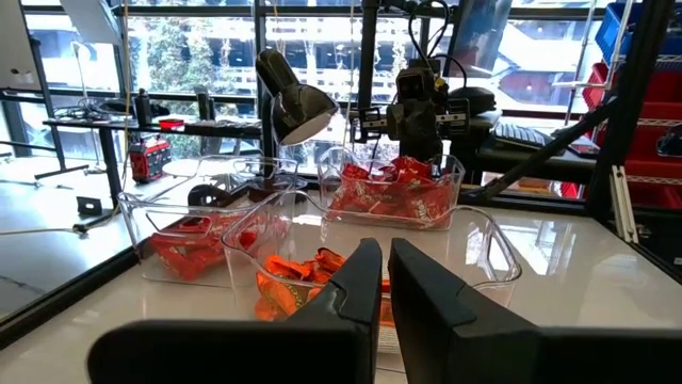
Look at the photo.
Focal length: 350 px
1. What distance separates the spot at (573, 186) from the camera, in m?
0.904
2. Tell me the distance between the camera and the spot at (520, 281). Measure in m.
0.456
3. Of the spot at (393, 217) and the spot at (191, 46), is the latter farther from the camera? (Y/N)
Y
